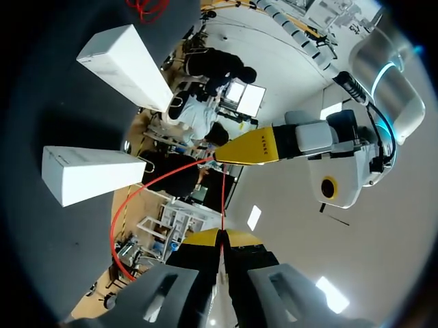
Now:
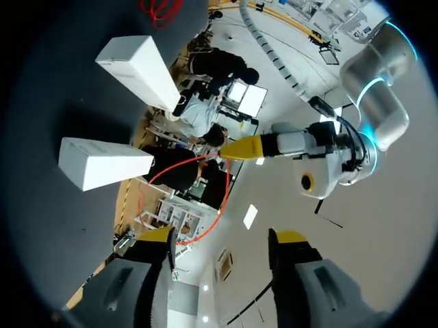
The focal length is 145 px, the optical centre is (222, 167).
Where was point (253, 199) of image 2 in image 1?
[256, 200]
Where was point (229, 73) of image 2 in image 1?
[226, 73]
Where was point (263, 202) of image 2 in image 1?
[266, 202]
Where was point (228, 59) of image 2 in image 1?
[225, 58]
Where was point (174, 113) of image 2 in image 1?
[170, 116]
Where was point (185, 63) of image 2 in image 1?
[181, 65]
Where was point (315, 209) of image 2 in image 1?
[320, 208]
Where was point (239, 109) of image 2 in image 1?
[237, 110]
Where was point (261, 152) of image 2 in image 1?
[275, 152]
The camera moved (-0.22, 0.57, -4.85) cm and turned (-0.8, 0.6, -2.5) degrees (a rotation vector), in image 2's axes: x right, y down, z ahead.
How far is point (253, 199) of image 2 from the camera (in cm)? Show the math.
Match in image 1: (256, 200)
Lens distortion: small
Corrected for the turn = (256, 200) rotated by (0.8, -0.6, 2.5) degrees = (253, 199)
Shift in x = 253 − 253 = 0 px, too small to triangulate
Estimated depth ≈ 410.5 cm
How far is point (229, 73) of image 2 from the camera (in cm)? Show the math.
Match in image 1: (226, 73)
Lens distortion: too large to triangulate
Estimated depth ≈ 134.7 cm
